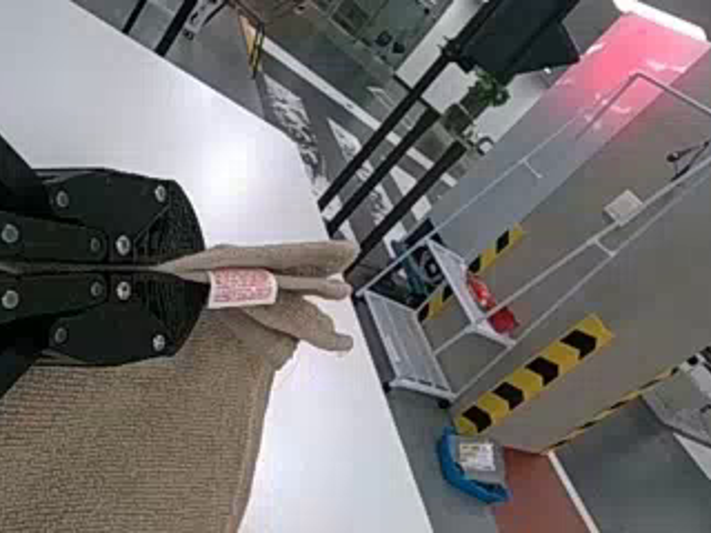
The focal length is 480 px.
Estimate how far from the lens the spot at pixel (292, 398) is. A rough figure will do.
around 0.4 meters
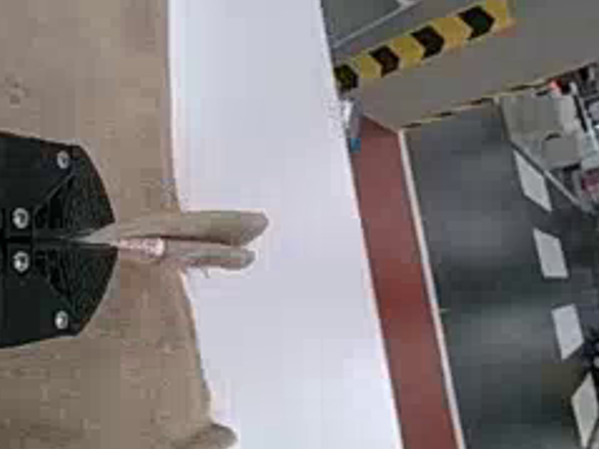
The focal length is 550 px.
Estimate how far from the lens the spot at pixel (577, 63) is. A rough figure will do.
around 2.5 meters
